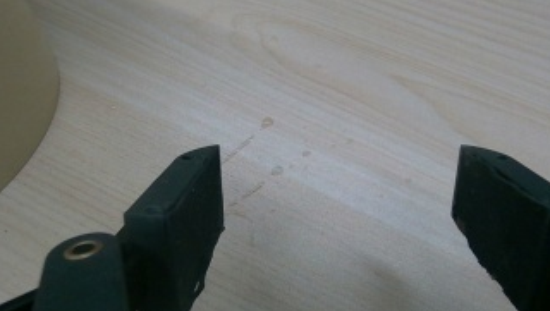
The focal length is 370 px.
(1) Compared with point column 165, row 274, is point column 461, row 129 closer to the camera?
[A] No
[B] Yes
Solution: [A] No
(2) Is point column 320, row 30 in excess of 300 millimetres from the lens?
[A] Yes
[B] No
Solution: [B] No
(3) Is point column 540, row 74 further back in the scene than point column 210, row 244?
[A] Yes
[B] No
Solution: [A] Yes
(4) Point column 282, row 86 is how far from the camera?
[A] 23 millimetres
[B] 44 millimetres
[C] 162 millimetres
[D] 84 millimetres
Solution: [C] 162 millimetres
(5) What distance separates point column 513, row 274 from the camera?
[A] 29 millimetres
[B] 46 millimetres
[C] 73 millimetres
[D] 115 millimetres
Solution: [C] 73 millimetres
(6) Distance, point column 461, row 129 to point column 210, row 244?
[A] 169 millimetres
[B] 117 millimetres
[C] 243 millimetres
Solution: [B] 117 millimetres
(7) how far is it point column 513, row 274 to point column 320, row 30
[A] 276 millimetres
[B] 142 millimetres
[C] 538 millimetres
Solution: [B] 142 millimetres
